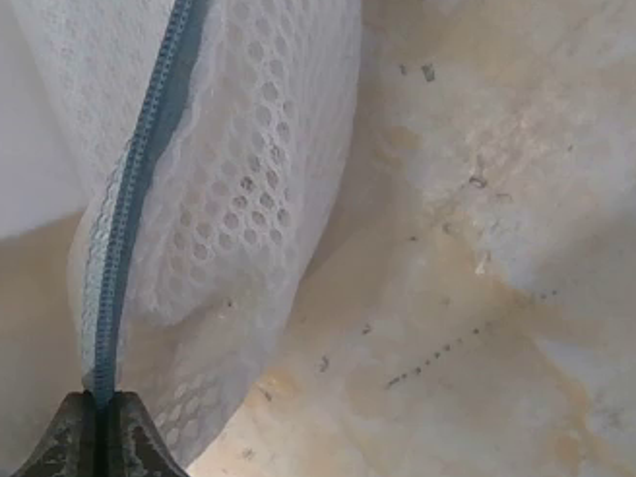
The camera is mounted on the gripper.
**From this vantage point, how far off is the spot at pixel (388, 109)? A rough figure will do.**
Estimated at 17 cm.

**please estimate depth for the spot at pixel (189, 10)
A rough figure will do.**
Close to 13 cm.

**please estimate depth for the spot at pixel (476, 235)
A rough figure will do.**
About 17 cm.

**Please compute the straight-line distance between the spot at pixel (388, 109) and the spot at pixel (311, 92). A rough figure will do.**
approx 3 cm

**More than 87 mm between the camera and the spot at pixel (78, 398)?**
yes

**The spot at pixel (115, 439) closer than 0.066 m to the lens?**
no

